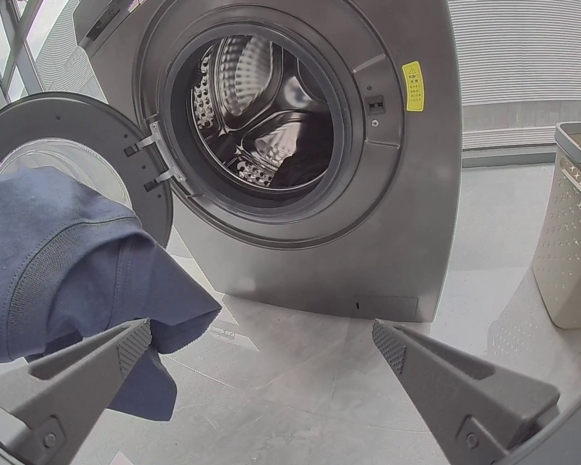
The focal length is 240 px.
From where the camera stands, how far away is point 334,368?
485 millimetres

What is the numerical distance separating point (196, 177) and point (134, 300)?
0.318 meters

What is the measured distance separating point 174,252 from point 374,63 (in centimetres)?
103.4

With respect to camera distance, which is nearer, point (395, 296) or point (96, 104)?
point (96, 104)

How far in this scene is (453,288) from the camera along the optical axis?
0.540 m

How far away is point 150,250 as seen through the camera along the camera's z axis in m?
0.171

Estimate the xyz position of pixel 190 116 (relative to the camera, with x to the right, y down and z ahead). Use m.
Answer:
(-0.195, -0.228, 0.411)

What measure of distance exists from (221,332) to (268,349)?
0.491 feet

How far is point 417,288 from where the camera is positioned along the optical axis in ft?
1.379

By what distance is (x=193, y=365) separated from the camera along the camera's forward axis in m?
0.554

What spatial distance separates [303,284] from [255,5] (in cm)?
50.2

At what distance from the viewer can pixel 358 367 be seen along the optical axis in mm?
472

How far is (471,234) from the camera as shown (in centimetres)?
64.2

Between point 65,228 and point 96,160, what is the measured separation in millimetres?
317

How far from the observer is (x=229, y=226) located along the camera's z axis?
494 millimetres

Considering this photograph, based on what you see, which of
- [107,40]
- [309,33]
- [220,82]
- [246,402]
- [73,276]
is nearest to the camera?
[73,276]

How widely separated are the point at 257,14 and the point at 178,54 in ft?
0.461

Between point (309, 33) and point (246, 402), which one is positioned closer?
point (309, 33)

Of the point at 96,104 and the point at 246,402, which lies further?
the point at 246,402

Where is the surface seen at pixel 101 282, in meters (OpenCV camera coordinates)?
(-0.132, 0.040, 0.139)

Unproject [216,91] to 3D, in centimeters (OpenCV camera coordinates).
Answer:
(-20.4, -40.1, 59.3)

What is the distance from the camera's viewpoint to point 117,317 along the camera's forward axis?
150 millimetres

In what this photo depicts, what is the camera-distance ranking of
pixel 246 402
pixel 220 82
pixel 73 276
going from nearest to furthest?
pixel 73 276 → pixel 246 402 → pixel 220 82
